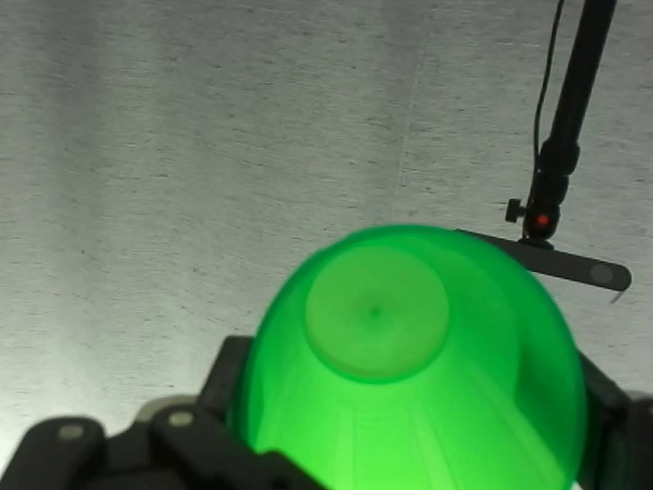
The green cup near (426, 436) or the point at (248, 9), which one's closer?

green cup near (426, 436)

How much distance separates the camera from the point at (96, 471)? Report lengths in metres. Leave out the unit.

0.097

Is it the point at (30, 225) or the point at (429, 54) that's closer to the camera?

point at (429, 54)

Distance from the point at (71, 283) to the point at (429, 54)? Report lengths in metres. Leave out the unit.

0.664

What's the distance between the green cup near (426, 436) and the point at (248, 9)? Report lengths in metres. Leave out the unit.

0.866

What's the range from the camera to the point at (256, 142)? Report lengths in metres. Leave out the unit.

0.966

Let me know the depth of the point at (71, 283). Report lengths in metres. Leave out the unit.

1.061

